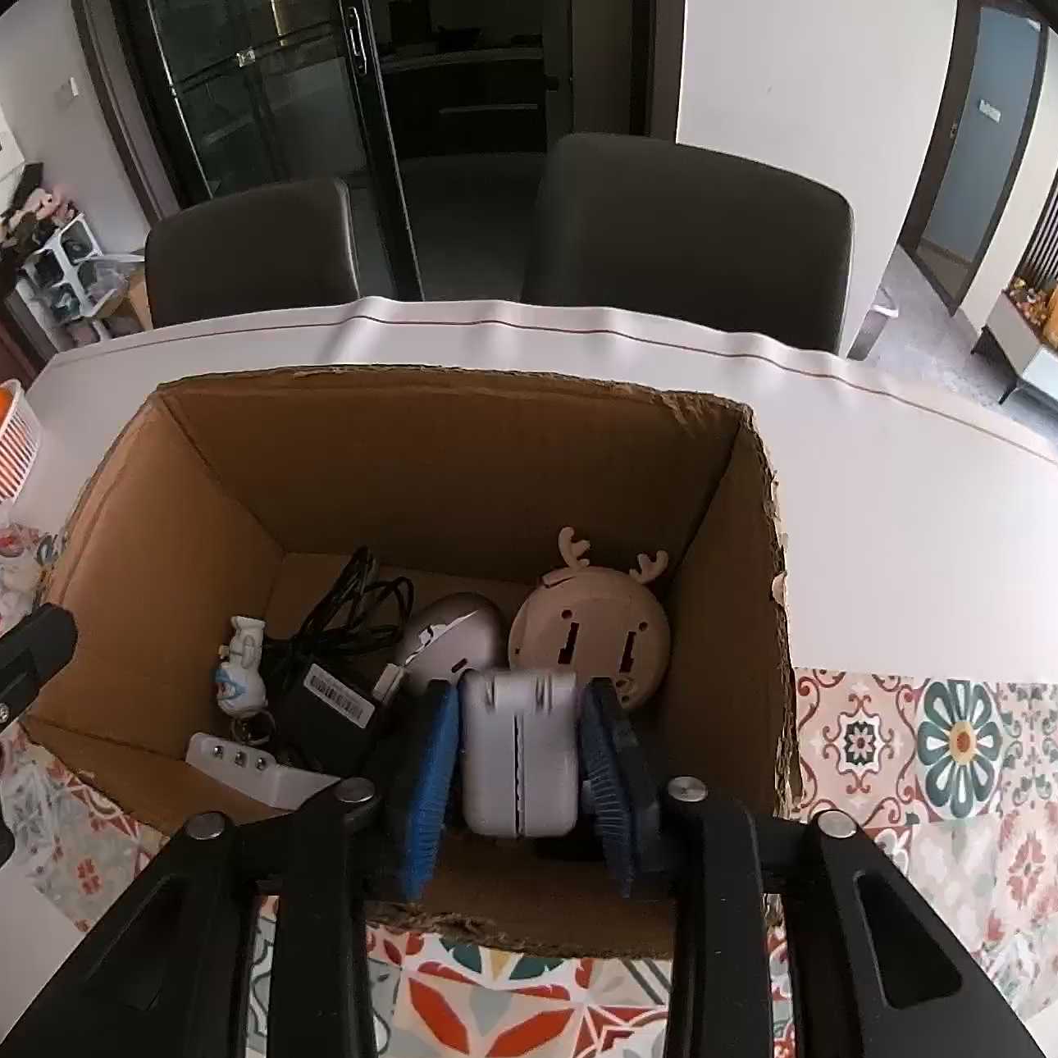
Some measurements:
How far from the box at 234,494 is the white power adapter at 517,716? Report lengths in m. 0.207 m.
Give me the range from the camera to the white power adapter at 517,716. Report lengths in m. 0.106 m.
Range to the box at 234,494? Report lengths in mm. 233 mm.
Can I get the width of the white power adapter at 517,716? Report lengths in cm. 2.5 cm.
